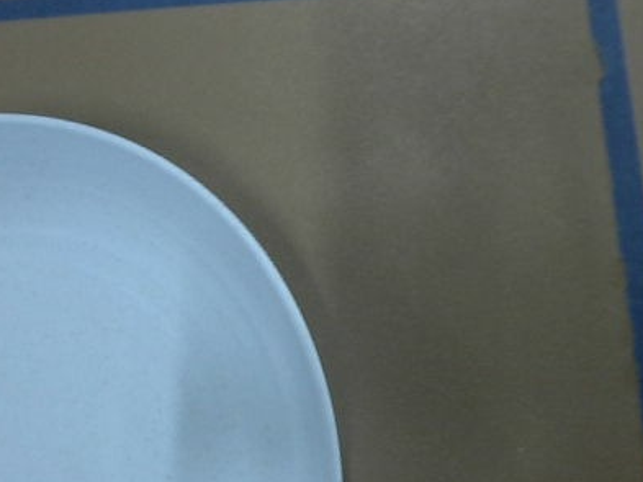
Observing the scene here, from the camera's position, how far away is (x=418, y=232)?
24.0cm

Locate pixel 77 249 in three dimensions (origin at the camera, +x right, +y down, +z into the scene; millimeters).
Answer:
(-79, 2, 253)

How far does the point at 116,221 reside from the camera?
0.817 feet

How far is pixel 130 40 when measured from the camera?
276 millimetres

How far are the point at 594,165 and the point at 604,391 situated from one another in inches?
2.77

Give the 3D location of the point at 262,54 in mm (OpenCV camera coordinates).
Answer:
(-21, -66, 266)

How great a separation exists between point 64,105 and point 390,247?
128 mm

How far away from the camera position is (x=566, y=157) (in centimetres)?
23.8

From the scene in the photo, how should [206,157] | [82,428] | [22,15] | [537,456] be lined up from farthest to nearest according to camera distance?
[22,15], [206,157], [82,428], [537,456]

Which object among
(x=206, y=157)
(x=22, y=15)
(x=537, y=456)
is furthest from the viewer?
(x=22, y=15)

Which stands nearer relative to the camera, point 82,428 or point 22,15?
point 82,428

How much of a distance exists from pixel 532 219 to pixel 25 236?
165 mm

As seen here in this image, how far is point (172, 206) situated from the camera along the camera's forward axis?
235 millimetres

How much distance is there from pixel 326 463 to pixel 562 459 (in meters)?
0.068

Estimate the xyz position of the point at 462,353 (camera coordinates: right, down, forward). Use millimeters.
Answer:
(43, 34, 229)

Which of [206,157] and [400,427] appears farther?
[206,157]

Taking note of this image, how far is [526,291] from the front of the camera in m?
0.230

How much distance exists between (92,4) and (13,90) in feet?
0.139

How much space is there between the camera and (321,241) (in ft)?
0.804

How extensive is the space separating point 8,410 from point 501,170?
6.75 inches

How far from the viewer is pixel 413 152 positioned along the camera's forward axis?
24.7cm

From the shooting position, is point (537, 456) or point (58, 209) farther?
point (58, 209)

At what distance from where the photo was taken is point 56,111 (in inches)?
10.74
